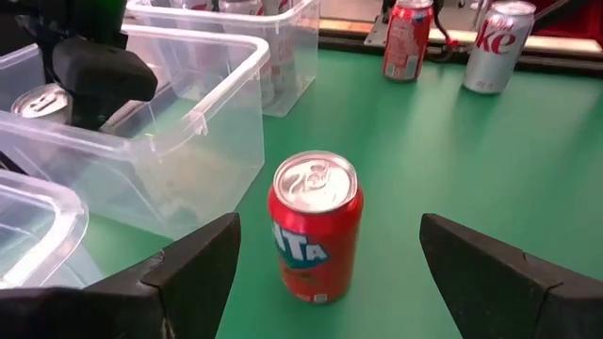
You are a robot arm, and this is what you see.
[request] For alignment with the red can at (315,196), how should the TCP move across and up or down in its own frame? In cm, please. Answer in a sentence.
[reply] To center the red can at (315,196) on the tool axis, the gripper moves 0.4 cm left and 2.1 cm down.
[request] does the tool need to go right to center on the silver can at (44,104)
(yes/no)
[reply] no
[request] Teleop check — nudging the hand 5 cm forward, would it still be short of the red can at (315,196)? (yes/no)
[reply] yes
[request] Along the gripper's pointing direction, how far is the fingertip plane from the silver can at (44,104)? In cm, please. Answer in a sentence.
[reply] To be level with the silver can at (44,104), the gripper must still advance 19.4 cm.
